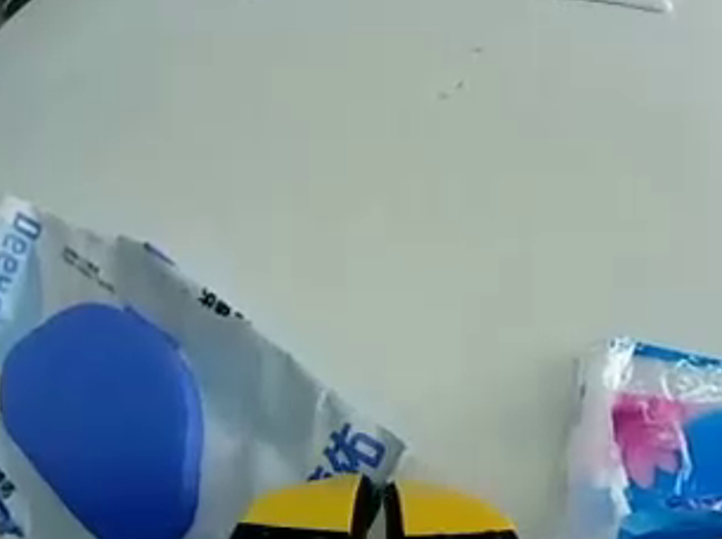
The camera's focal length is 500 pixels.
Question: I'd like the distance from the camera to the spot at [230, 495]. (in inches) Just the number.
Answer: 5.3

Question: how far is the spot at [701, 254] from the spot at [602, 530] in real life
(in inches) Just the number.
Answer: 4.6

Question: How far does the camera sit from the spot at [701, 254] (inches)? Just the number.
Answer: 6.0

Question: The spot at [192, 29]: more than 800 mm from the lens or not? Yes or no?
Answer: no

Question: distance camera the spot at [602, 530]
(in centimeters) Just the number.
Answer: 8.5

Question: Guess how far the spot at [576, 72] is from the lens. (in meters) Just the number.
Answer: 0.214

